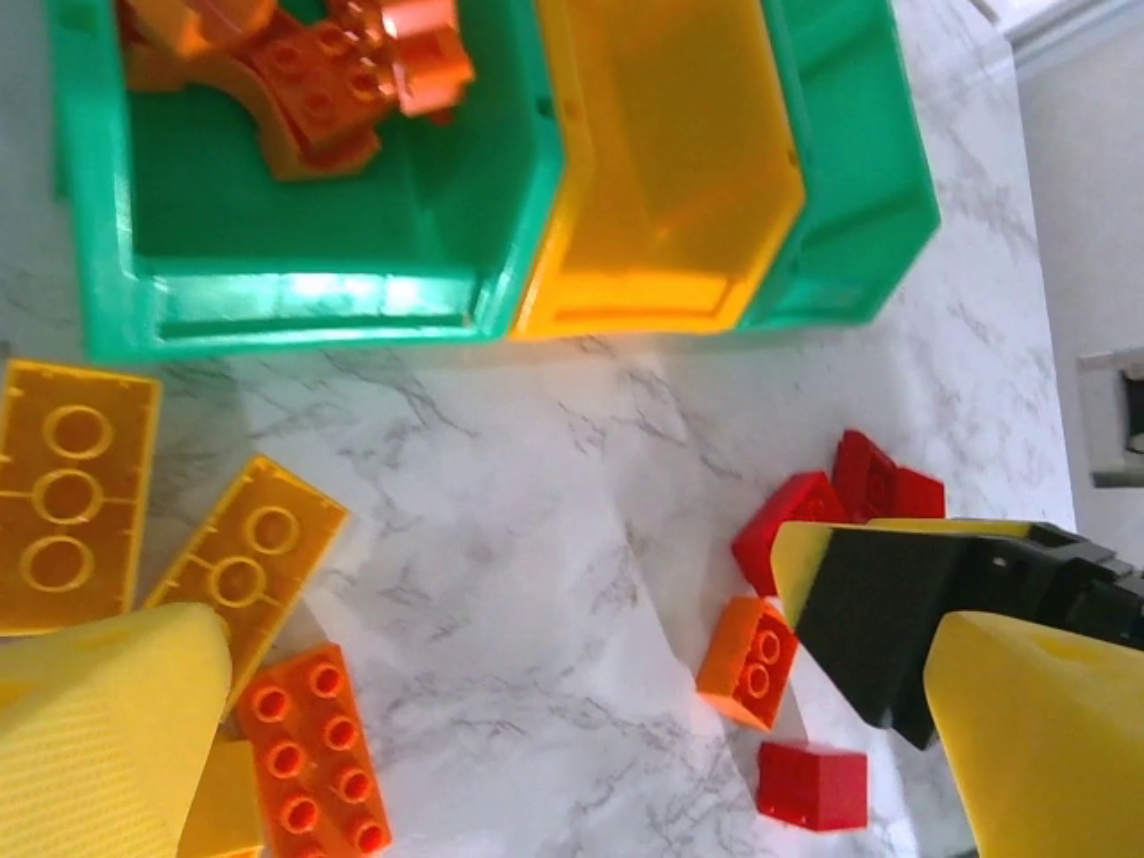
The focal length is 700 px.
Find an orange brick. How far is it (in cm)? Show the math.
Location: (324, 771)
Endpoints: (256, 772), (367, 744)
Span in the image = sqrt((367 - 256)^2 + (772 - 744)^2) = 114 px
Actual span ≈ 3.2 cm
Distance from the camera = focal length * actual span / span in the image = 700 * 3.2 / 114 = 19.6 cm
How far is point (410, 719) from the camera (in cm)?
22.9
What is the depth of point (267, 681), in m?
0.195
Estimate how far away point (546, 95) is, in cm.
20.3
